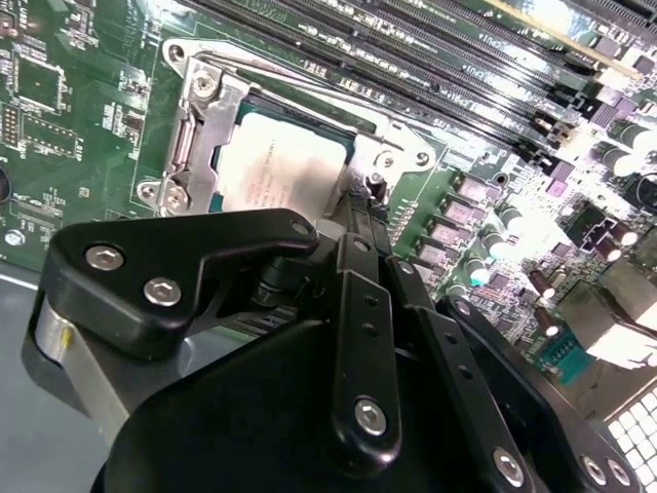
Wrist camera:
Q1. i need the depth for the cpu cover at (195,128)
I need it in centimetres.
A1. 14.6 centimetres.

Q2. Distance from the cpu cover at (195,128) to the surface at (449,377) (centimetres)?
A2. 11.9 centimetres.

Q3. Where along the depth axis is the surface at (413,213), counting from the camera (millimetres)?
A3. 165 millimetres.

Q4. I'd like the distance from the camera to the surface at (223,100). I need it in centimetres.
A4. 14.0 centimetres.

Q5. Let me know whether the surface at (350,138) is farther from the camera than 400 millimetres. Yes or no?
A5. No.

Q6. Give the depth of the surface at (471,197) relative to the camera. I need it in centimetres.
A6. 15.3 centimetres.

